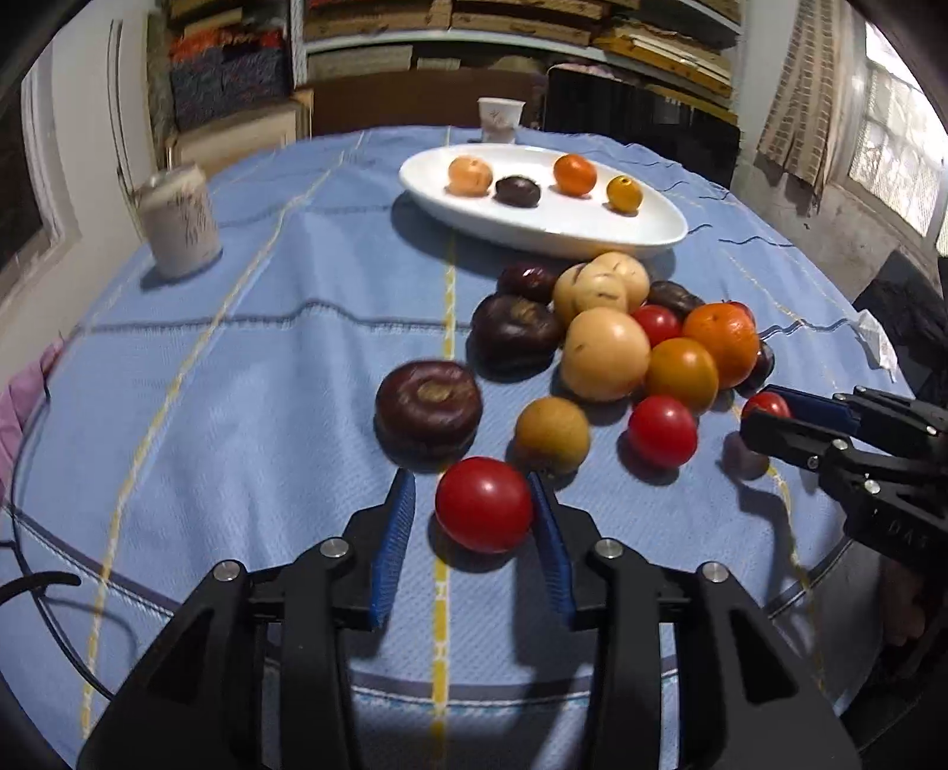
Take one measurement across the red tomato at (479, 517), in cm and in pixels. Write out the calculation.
Real size ≈ 2.9 cm
Edges: (469, 550), (499, 460)
Apparent size = √((499 - 469)² + (550 - 460)²) = 95 px
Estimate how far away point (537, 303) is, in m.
0.177
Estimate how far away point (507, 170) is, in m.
0.346
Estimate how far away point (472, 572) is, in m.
0.109
